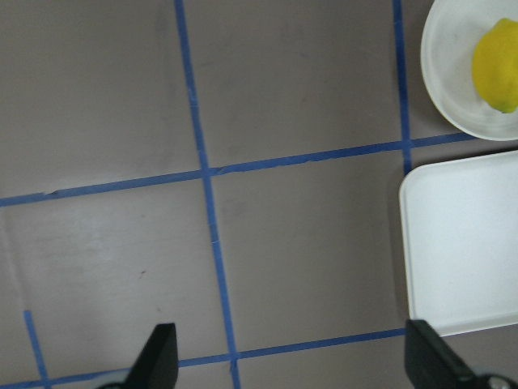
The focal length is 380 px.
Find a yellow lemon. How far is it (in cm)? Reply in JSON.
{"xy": [495, 66], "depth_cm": 38.5}
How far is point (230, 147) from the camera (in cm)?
43.8
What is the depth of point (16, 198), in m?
0.443
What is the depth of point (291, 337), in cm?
48.5
